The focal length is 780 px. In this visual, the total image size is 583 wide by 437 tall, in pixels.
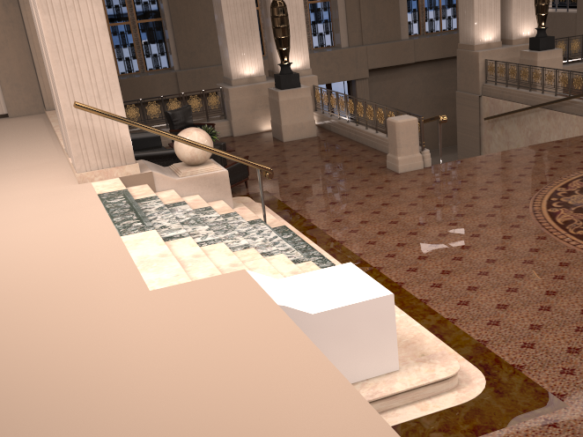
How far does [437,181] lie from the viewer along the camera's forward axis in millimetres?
11690

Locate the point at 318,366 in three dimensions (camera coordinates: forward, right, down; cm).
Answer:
(454, 16, 88)

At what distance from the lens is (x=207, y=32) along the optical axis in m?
22.9

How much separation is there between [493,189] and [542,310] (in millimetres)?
4127

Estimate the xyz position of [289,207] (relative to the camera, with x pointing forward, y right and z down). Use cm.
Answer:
(1126, -3, -15)

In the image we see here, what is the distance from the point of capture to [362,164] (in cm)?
1322

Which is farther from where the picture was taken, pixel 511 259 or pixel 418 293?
pixel 511 259

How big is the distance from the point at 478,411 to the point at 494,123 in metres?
13.3

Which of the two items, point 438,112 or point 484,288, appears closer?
point 484,288

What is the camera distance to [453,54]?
25.3m

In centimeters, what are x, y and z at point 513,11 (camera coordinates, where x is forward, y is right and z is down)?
(1840, 516, -475)

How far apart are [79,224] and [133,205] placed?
0.66 metres

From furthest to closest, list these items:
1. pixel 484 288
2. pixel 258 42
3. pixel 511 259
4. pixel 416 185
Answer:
pixel 258 42 → pixel 416 185 → pixel 511 259 → pixel 484 288

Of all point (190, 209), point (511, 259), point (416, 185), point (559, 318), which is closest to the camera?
point (559, 318)

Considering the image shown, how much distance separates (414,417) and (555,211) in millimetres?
5092

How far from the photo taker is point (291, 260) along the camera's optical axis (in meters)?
8.28

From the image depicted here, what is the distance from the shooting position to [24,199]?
9.26 meters

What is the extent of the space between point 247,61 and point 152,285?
36.5 ft

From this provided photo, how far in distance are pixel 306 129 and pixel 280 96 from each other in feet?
2.70

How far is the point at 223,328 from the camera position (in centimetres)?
524

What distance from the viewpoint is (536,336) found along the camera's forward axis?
6.61 metres

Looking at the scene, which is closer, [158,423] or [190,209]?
[158,423]

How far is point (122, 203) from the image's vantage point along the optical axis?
28.3 feet
